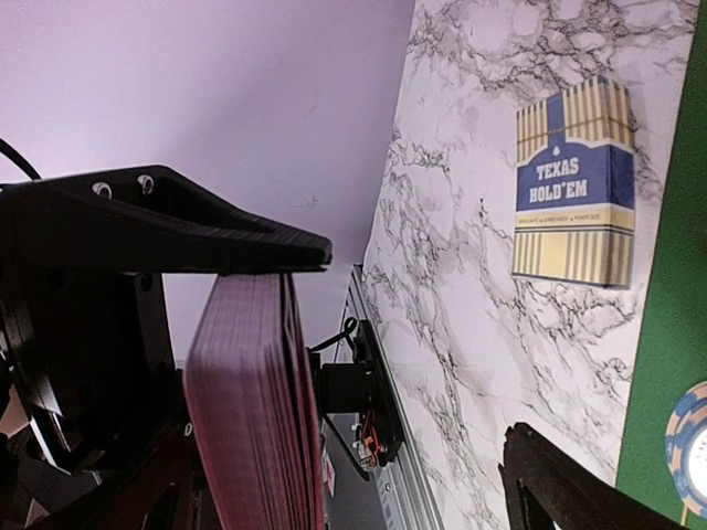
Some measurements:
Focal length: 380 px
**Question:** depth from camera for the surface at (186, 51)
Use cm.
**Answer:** Its depth is about 41.2 cm.

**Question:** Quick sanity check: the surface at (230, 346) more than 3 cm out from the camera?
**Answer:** Yep.

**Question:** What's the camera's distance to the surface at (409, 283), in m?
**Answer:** Around 0.380 m.

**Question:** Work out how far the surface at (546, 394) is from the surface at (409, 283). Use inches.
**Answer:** It comes to 8.5 in.

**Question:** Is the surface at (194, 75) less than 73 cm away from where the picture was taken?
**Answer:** Yep.

